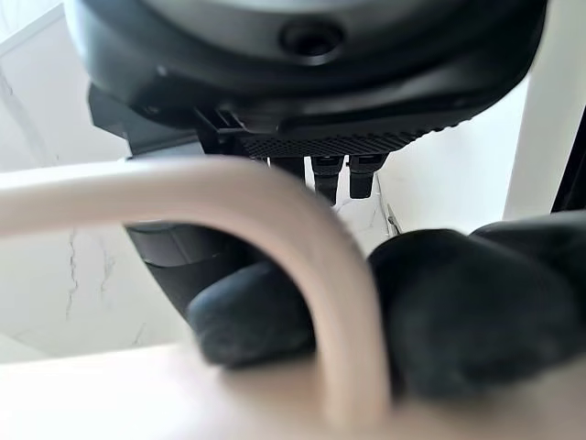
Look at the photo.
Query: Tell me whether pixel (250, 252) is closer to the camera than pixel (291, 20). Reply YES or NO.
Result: NO.
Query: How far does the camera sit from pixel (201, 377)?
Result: Approximately 63 millimetres.
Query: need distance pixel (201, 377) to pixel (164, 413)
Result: Approximately 10 millimetres.
